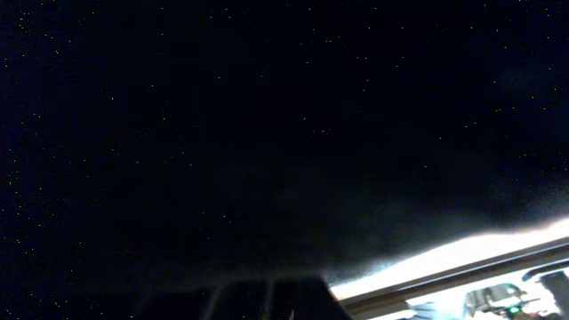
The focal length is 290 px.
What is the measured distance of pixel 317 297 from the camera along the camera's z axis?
0.064 metres
